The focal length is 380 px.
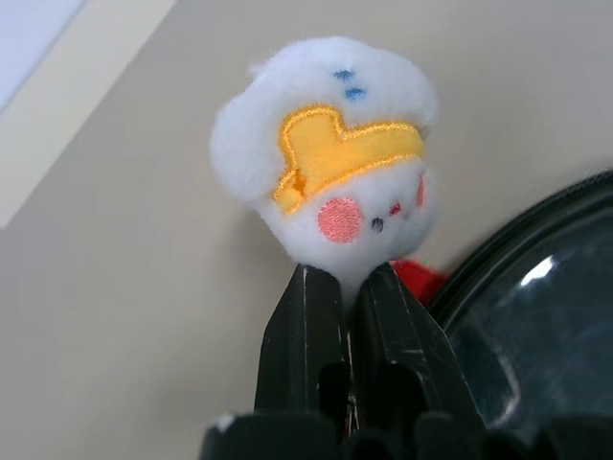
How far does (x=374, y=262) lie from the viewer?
0.082 meters

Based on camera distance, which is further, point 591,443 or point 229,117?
point 229,117

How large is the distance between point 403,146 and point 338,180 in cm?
1.8

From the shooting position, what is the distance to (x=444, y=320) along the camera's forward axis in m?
0.103

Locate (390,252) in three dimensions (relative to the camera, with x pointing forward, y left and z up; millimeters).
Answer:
(84, -19, -5)

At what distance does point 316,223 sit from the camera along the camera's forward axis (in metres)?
0.080

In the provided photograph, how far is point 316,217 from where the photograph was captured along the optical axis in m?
0.080

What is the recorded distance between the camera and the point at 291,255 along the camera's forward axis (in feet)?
0.277

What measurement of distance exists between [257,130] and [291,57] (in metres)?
0.020

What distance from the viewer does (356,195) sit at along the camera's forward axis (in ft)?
0.260

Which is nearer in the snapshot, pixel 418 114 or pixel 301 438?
pixel 301 438

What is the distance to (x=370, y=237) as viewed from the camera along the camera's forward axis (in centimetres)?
8.0

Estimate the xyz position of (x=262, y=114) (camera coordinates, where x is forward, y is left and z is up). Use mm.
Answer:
(83, 10, 26)

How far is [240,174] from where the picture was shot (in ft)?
0.277

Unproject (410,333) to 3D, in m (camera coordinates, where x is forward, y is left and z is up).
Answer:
(0.067, -0.019, -0.018)

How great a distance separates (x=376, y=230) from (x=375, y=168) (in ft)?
0.044

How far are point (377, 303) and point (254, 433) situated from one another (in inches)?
1.32

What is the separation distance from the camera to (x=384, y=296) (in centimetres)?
7.4
